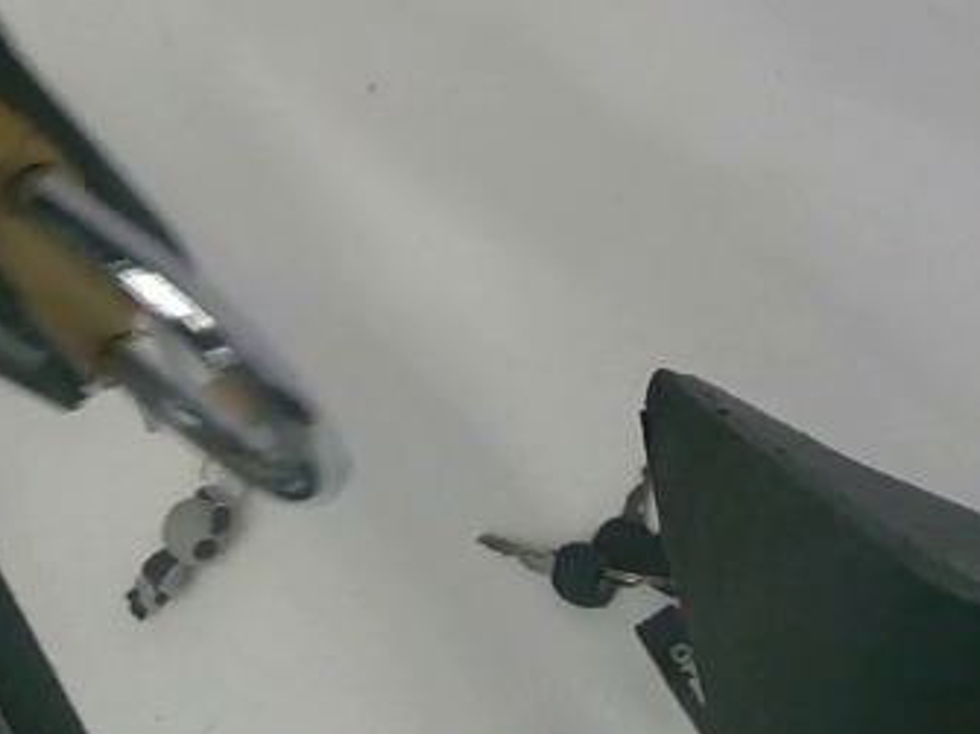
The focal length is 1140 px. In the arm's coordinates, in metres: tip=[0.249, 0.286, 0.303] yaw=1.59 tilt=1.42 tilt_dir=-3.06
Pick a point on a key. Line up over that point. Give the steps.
Key: at (583, 577)
Spot straight below the gripper: (635, 723)
Error right in the image ≈ -0.010 m
Error up in the image ≈ 0.047 m
Image right, in the arm's axes = (cos(yaw), sin(yaw)) = (cos(1.59), sin(1.59)) = (-0.019, 1.000)
Image up, in the arm's axes = (-sin(yaw), cos(yaw)) = (-1.000, -0.019)
Move = error right * image right + error up * image up = -0.010 * (-0.019, 1.000) + 0.047 * (-1.000, -0.019) = (-0.047, -0.011) m
Goal = tip + move = (0.249, 0.286) + (-0.047, -0.011) = (0.202, 0.275) m
Length of the move = sqrt((-0.047)^2 + (-0.011)^2) = 0.048 m
Lined up before the move (within 0.02 m)? 0.048 >= 0.02, so no
